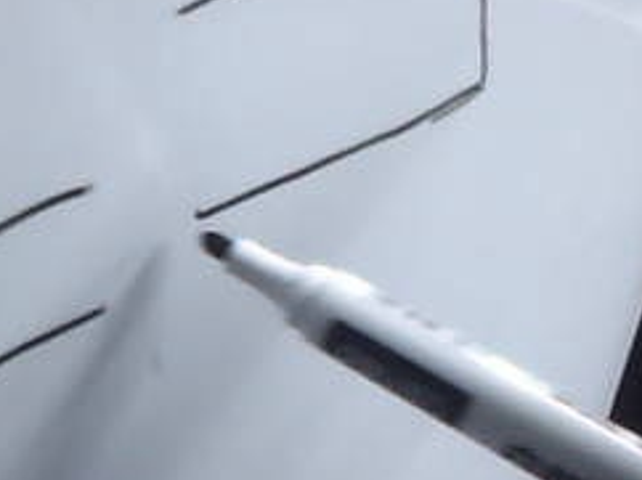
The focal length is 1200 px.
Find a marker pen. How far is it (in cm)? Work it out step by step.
Position in the image: (476, 391)
Edge pixels: (510, 459), (549, 389)
Apparent span = sqrt((549 - 510)^2 + (459 - 389)^2) = 80 px
Real span: about 1.4 cm
Distance = focal length * real span / apparent span = 1200 * 1.4 / 80 = 21.0 cm
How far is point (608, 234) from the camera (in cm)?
36.1
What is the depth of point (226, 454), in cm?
28.5
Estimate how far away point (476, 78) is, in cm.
27.4
